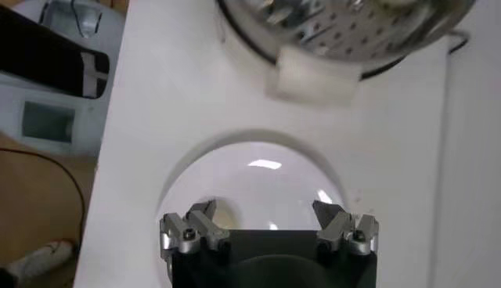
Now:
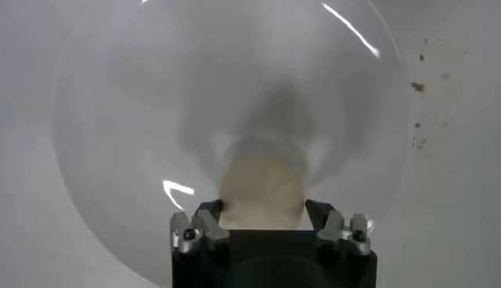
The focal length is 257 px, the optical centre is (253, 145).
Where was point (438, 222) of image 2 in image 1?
out of view
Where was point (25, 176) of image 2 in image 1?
[127, 264]
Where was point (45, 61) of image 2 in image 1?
[146, 198]
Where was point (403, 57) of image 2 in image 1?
[347, 200]
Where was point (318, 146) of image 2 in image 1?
hidden
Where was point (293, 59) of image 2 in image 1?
[285, 201]
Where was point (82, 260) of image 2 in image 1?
out of view
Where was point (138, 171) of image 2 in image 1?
hidden
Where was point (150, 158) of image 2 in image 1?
hidden
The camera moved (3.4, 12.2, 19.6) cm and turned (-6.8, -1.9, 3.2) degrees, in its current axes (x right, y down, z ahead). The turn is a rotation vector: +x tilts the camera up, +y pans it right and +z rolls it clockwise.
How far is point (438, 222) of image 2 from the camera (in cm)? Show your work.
Same point in image 1: out of view, so can't triangulate
Depth by eye ~ 26.3 cm
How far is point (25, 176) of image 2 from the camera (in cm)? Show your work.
Same point in image 1: (127, 264)
Lens distortion: small
Without the rotation = (127, 264) rotated by (6.8, 1.9, -3.2) degrees = (149, 233)
Shift in x = 149 - 25 = 124 px
Pixels from centre = 149 - 253 = -104 px
Depth = (focal length * move right - pixels from centre * move ahead) / shift = (257 * 3.4 - (-104) * 19.6) / 124 = (873.8 - (-2038.4)) / 124 = 2912.2 / 124 = 23.5 cm
